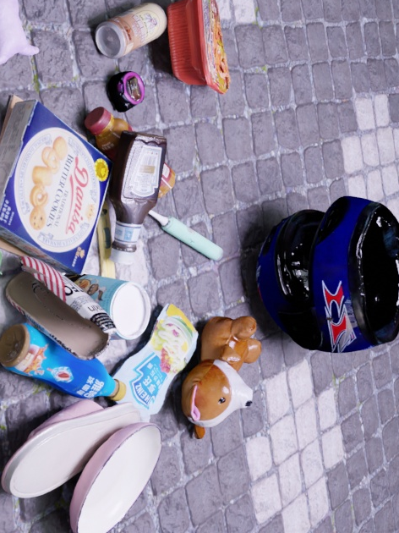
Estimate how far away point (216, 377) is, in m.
1.217
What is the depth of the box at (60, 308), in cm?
102.4
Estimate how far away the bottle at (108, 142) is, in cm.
118.7
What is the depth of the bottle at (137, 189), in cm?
114.6
